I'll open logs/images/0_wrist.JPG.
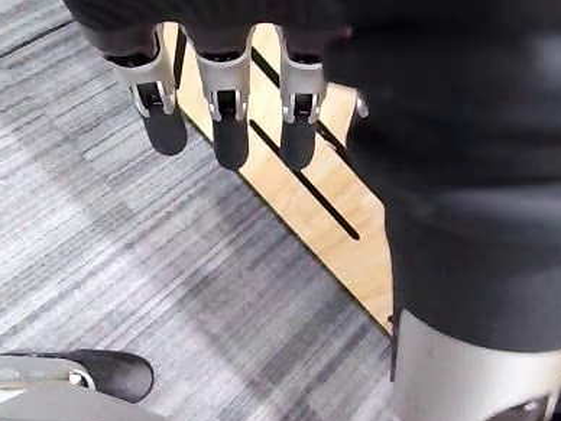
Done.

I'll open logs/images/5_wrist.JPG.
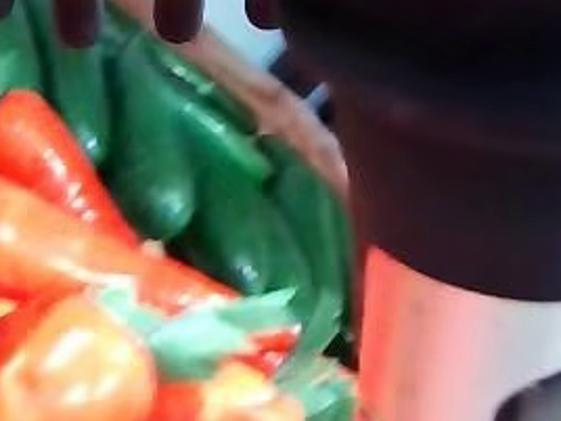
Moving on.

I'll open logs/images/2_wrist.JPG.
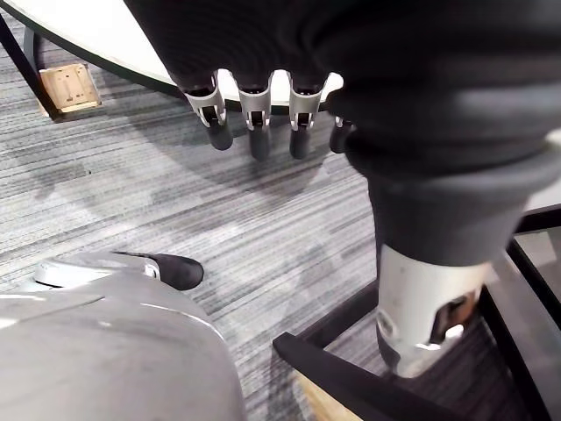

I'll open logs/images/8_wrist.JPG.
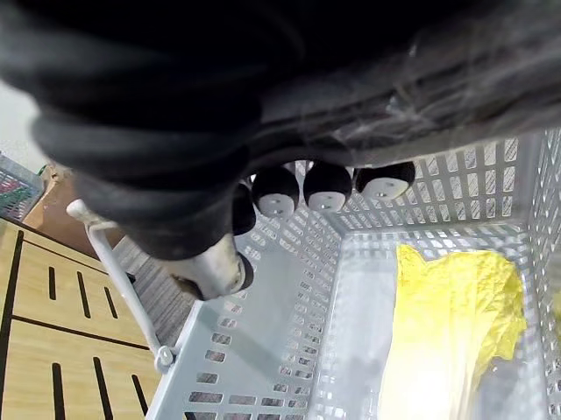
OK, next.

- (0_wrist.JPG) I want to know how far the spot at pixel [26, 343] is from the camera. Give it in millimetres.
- 561 mm
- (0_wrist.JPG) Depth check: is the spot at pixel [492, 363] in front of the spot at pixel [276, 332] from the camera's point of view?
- yes
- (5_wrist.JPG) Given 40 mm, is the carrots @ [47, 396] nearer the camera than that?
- no
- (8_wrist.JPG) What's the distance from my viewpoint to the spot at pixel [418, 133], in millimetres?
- 63 mm
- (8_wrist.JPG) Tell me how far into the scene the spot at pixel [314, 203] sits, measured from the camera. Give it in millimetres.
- 114 mm
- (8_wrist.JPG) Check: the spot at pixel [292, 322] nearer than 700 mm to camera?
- yes
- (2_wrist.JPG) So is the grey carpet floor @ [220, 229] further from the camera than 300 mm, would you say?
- yes
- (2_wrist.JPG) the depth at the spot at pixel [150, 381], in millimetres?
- 118 mm
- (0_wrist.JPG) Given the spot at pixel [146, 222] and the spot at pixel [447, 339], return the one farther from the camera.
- the spot at pixel [146, 222]
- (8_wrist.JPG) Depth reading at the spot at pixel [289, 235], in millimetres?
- 291 mm
